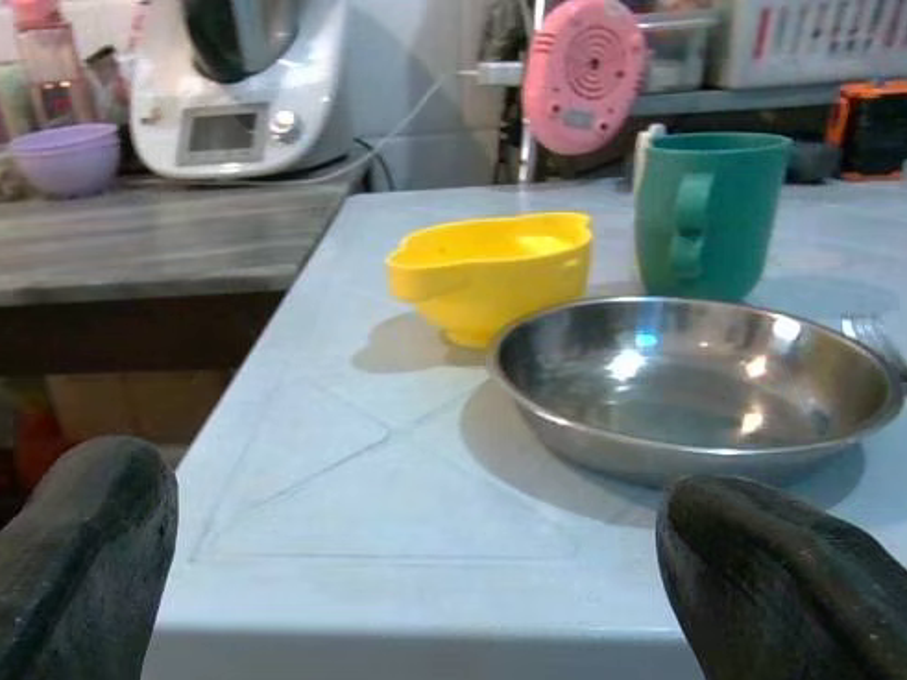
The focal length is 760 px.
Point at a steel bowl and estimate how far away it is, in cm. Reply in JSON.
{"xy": [689, 385], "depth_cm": 35.1}
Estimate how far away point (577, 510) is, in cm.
27.8
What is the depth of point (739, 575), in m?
0.08
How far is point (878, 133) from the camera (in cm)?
72.6
